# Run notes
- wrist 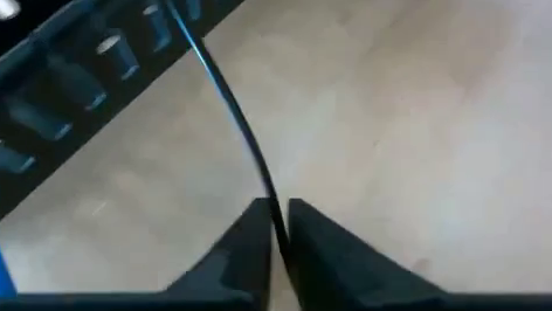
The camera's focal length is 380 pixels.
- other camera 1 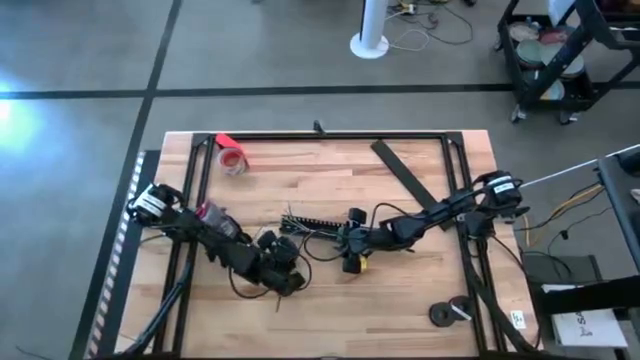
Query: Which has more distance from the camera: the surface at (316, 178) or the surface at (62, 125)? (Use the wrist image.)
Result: surface at (316, 178)
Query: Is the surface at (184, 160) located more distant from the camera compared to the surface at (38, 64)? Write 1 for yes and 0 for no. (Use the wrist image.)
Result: 1
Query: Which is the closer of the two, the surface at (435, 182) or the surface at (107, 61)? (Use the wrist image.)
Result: surface at (107, 61)
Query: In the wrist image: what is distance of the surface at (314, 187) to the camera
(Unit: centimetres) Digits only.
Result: 14.0
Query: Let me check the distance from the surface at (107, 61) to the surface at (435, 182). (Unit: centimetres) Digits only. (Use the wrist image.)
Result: 12.2
